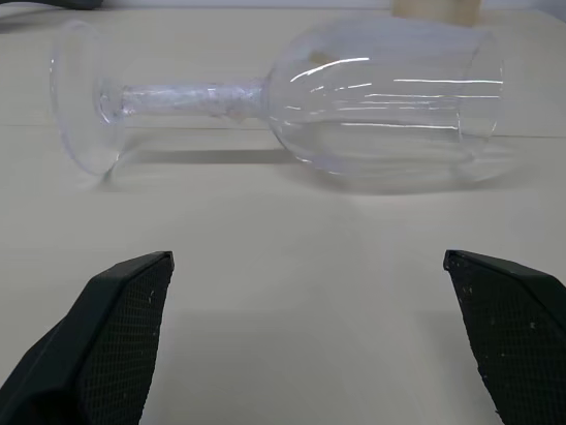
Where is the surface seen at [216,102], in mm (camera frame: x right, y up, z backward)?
(-34, 56, -210)

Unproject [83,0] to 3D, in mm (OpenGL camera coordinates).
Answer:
(-263, 279, -532)

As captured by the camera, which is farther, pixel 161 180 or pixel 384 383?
pixel 161 180

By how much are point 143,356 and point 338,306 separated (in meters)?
0.077

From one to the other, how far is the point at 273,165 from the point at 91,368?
0.168 metres

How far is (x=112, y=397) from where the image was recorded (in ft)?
0.210

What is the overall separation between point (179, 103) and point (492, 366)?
0.612 feet

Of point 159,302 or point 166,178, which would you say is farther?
point 166,178

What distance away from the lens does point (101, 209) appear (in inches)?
7.47

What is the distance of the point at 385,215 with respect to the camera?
18.9cm

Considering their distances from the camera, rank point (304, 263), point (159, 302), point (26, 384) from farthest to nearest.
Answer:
1. point (304, 263)
2. point (159, 302)
3. point (26, 384)

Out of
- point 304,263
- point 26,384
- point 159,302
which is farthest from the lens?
point 304,263

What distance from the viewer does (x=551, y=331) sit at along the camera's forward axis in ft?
0.218

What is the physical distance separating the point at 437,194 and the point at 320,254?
0.076 meters

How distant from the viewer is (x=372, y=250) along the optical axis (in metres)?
0.167

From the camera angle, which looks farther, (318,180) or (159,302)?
(318,180)

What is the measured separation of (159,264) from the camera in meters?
0.090

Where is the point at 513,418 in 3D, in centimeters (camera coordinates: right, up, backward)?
(4.2, -3.8, -7.4)

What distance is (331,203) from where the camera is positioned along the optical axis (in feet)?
0.641

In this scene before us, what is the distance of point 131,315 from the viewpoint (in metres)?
0.073

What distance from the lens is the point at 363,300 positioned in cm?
14.1

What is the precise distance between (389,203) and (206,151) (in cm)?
10.4

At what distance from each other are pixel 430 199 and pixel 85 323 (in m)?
0.173
